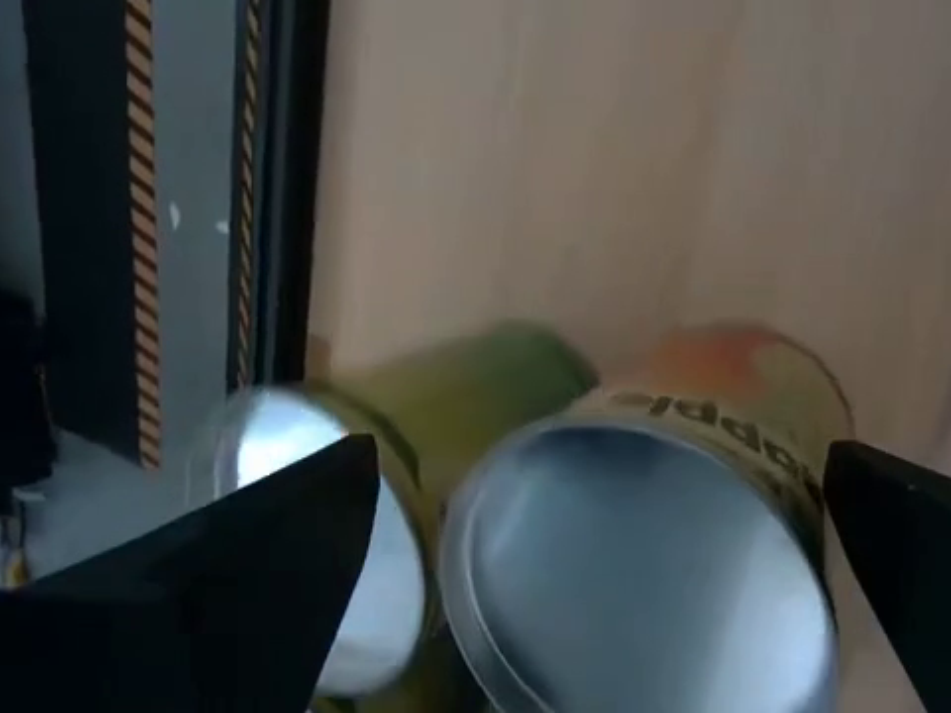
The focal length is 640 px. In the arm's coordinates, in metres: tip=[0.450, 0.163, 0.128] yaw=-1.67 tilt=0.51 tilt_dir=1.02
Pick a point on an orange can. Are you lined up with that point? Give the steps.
Orange can: at (636, 575)
Spot straight below the gripper: (618, 474)
Offset right in the image ≈ 0.006 m
Offset up in the image ≈ -0.013 m
Image right, in the arm's axes = (cos(yaw), sin(yaw)) = (cos(-1.67), sin(-1.67)) = (-0.099, -0.995)
Image up, in the arm's axes = (-sin(yaw), cos(yaw)) = (0.995, -0.099)
Move = offset right * image right + offset up * image up = 0.006 * (-0.099, -0.995) + (-0.013) * (0.995, -0.099) = (-0.014, -0.005) m
New position = tip + move = (0.450, 0.163) + (-0.014, -0.005) = (0.436, 0.158) m
Distance to move = sqrt((-0.014)^2 + (-0.005)^2) = 0.015 m
Lined up (within 0.02 m)? 0.015 < 0.02, so yes
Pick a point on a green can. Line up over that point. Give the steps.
Green can: at (385, 591)
Spot straight below the gripper: (618, 474)
Offset right in the image ≈ -0.041 m
Offset up in the image ≈ -0.024 m
Image right, in the arm's axes = (cos(yaw), sin(yaw)) = (cos(-1.67), sin(-1.67)) = (-0.099, -0.995)
Image up, in the arm's axes = (-sin(yaw), cos(yaw)) = (0.995, -0.099)
Move = offset right * image right + offset up * image up = -0.041 * (-0.099, -0.995) + (-0.024) * (0.995, -0.099) = (-0.020, 0.043) m
New position = tip + move = (0.450, 0.163) + (-0.020, 0.043) = (0.430, 0.206) m
Distance to move = sqrt((-0.020)^2 + 0.043^2) = 0.047 m
Lined up already (within 0.02 m)? 0.047 >= 0.02, so no
